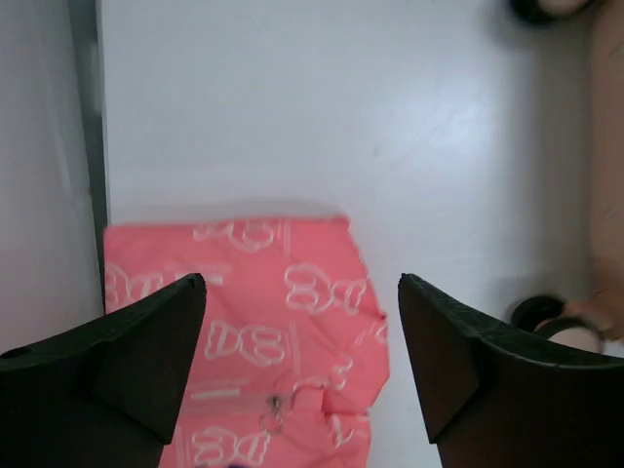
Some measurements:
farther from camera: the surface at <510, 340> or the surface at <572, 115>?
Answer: The surface at <572, 115>
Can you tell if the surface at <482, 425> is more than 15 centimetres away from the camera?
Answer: No
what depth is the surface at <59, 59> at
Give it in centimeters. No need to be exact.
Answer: 37 centimetres
